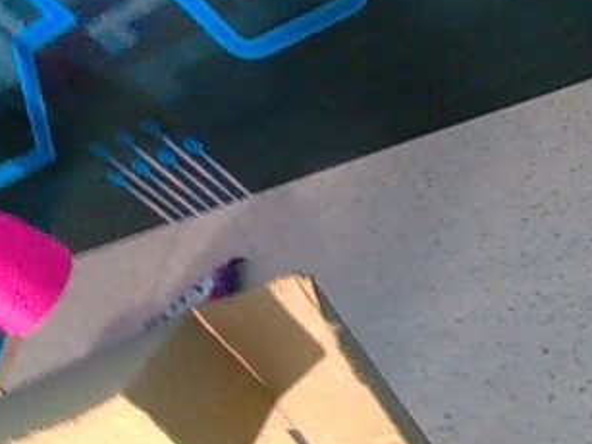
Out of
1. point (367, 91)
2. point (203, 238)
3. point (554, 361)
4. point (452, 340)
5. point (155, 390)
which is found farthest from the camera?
point (203, 238)

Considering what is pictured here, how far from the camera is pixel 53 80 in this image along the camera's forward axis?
66.6 centimetres

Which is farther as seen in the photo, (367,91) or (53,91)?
(53,91)

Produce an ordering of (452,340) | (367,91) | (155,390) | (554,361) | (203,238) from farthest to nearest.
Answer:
(203,238)
(367,91)
(452,340)
(554,361)
(155,390)

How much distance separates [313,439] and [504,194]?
14.92 inches

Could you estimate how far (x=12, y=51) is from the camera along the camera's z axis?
643 millimetres

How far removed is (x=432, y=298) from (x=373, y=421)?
0.349m

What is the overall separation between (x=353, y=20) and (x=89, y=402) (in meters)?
0.422

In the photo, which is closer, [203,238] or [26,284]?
[26,284]

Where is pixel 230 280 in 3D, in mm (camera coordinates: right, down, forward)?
(-58, 53, 681)

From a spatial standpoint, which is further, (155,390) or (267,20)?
(267,20)

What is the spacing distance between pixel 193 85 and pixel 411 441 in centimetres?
47.8

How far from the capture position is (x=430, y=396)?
0.516m

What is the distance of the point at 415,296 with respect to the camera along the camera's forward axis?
22.42 inches

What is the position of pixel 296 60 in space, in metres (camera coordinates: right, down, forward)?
(0.000, -0.129, 0.605)

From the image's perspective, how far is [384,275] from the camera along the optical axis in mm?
601

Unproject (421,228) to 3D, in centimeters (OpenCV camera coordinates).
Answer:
(10.0, 0.5, 60.1)

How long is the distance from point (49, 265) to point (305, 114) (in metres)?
0.246

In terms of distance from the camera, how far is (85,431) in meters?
0.278

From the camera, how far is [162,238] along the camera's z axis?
32.56 inches

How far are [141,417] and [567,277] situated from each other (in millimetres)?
375

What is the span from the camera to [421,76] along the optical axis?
0.598m

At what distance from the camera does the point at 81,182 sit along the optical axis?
0.792 metres
